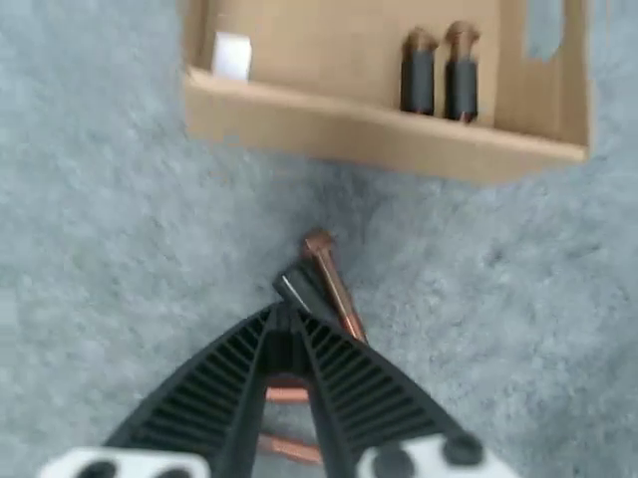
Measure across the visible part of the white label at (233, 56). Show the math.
Real span ~ 1.9 cm
Opposite edges: (214, 54), (250, 58)
Span in the image = sqrt((250 - 214)**2 + (58 - 54)**2) = 36 px
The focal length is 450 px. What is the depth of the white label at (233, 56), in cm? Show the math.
Depth = focal length * real span / span in the image = 450 * 1.9 / 36 = 23.8 cm
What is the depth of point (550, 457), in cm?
27.6
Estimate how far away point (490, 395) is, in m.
0.267
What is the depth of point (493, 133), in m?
0.200
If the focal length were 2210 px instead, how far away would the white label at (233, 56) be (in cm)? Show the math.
Depth = focal length * real span / span in the image = 2210 * 1.9 / 36 = 116.6 cm
